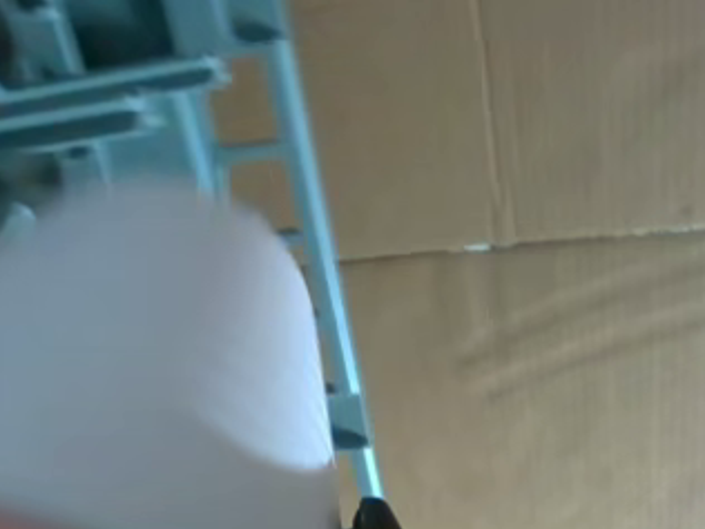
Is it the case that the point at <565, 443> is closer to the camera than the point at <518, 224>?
No.
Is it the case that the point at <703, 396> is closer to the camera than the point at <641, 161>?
No.
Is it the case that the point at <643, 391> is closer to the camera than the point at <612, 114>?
No.
